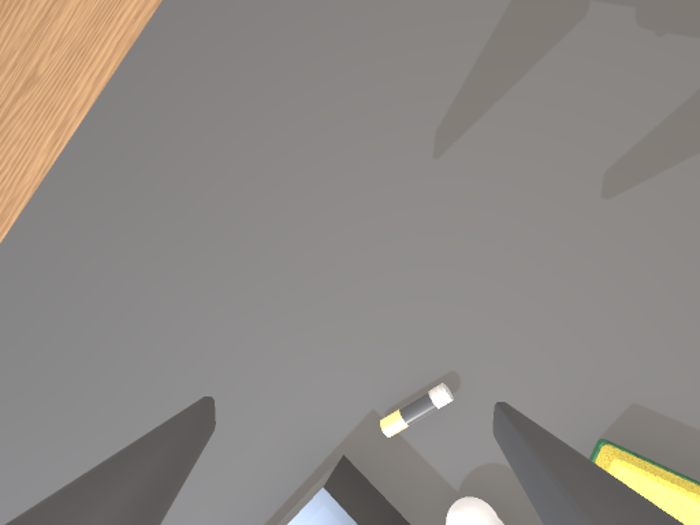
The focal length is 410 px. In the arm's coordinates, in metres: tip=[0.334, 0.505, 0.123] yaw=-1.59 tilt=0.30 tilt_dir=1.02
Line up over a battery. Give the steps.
Battery: at (416, 410)
Where the gripper would land: (402, 346)
Error right in the image ≈ 0.010 m
Error up in the image ≈ -0.033 m
Image right, in the arm's axes = (cos(yaw), sin(yaw)) = (cos(-1.59), sin(-1.59)) = (-0.019, -1.000)
Image up, in the arm's axes = (-sin(yaw), cos(yaw)) = (1.000, -0.019)
Move = error right × image right + error up × image up = 0.010 × (-0.019, -1.000) + (-0.033) × (1.000, -0.019) = (-0.033, -0.009) m
New position = tip + move = (0.334, 0.505) + (-0.033, -0.009) = (0.301, 0.496) m
Distance to move = √((-0.033)² + (-0.009)²) = 0.034 m
Lined up already (within 0.02 m)? 0.034 ≥ 0.02, so no
